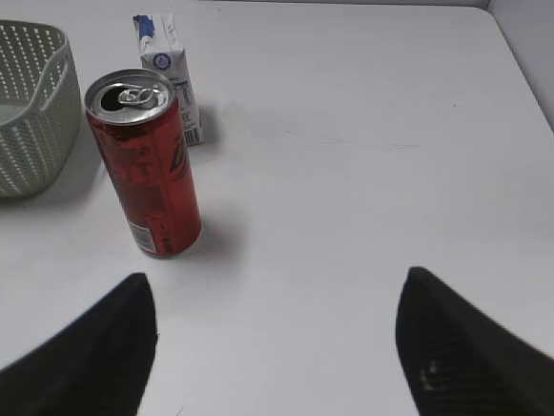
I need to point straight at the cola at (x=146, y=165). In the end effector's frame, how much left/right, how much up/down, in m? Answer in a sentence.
To line the gripper up with the cola at (x=146, y=165) in its own frame, it should move 0.079 m to the left and 0.020 m down.
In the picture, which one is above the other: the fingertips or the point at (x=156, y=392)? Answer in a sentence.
The fingertips appear above the point at (x=156, y=392) in the picture.
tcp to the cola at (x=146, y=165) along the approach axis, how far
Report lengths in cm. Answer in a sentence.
In the gripper's forward direction, the gap from the tips to the cola at (x=146, y=165) measures 17.7 cm.
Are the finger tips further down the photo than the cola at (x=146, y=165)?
Yes.
